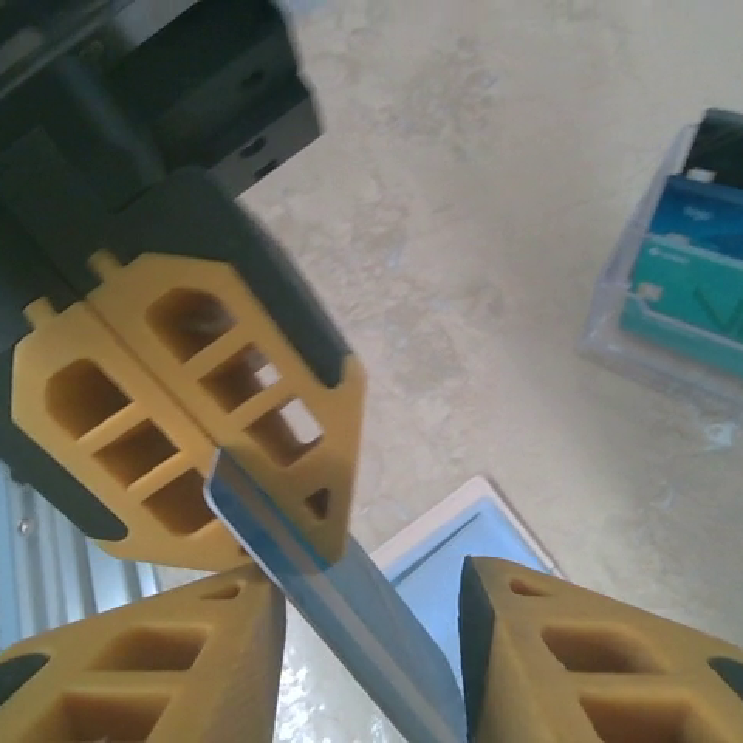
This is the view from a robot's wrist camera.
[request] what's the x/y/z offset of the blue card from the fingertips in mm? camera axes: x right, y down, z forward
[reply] (-5, 5, 3)
